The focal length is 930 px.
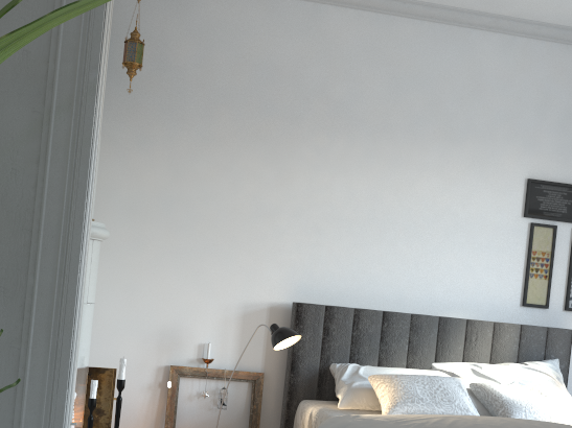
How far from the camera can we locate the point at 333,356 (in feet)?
16.8

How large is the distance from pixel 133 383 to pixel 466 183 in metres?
2.26

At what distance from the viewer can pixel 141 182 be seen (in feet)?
16.8

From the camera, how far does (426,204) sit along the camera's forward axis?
5.45 metres

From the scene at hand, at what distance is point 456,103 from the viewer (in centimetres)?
552

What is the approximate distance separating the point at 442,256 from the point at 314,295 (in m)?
0.81

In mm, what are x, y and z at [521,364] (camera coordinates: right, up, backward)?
(1331, -854, -5190)

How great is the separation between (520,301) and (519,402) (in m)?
1.02

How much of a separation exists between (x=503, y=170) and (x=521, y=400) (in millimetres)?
1502

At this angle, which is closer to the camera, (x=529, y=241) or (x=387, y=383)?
(x=387, y=383)

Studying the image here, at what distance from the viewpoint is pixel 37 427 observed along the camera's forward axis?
1355mm

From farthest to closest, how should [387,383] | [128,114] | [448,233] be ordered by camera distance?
[448,233], [128,114], [387,383]

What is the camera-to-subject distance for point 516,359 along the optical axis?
5.34 metres

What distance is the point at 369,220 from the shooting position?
537 centimetres

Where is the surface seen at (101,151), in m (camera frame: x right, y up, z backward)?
(-1.00, 0.33, -5.09)

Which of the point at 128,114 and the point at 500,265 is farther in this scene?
the point at 500,265

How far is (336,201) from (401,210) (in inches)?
15.4

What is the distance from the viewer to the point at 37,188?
1.38 metres

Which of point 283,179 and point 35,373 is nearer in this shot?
point 35,373

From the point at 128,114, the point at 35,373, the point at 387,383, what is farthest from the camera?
the point at 128,114

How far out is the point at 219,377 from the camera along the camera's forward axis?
16.8 ft

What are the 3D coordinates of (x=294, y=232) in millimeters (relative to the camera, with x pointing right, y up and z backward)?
(48, -106, -5280)

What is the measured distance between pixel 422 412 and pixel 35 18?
345 cm
